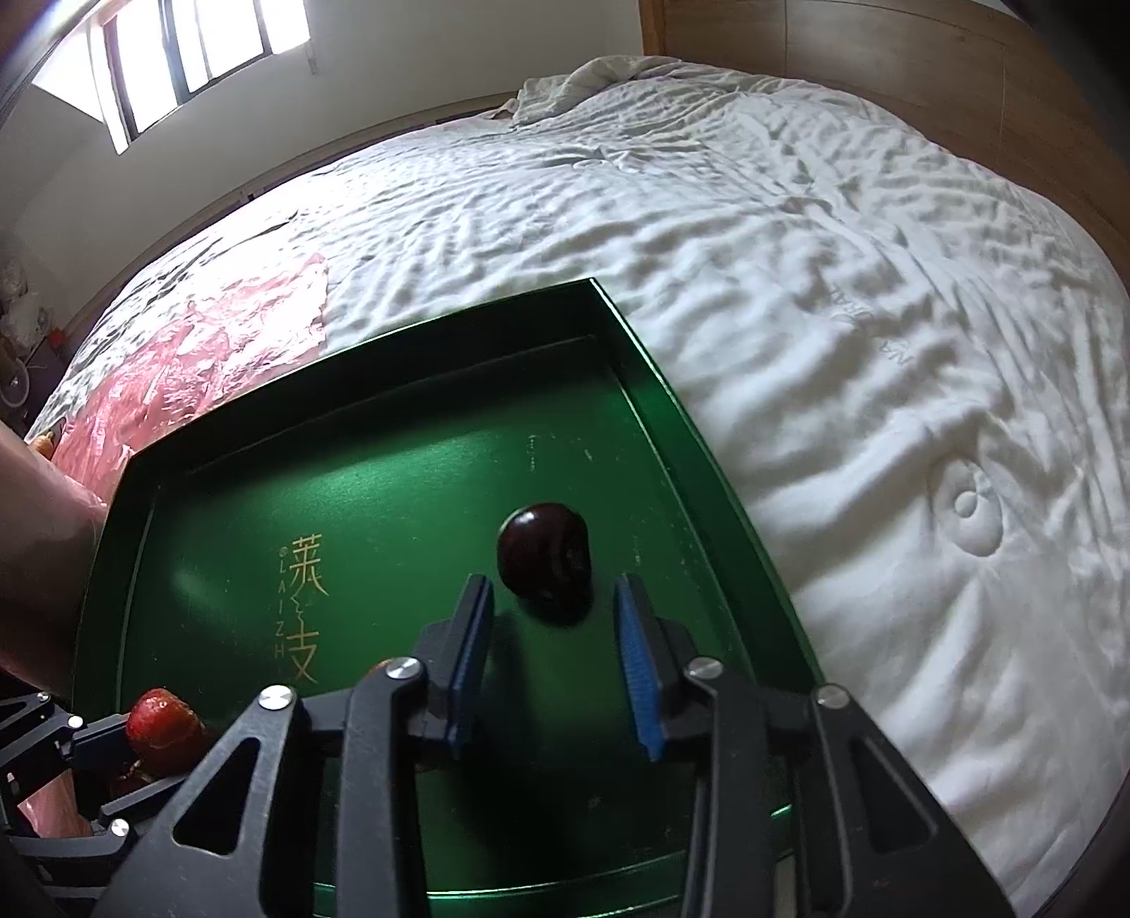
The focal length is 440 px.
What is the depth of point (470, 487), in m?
0.164
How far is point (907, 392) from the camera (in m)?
0.150
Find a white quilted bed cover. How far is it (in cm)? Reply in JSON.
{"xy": [847, 354], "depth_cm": 16.8}
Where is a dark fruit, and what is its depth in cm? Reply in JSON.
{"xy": [544, 555], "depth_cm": 11.9}
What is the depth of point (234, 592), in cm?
14.7
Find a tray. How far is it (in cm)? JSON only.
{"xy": [395, 493], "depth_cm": 16.7}
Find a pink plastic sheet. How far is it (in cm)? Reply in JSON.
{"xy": [190, 340], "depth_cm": 27.9}
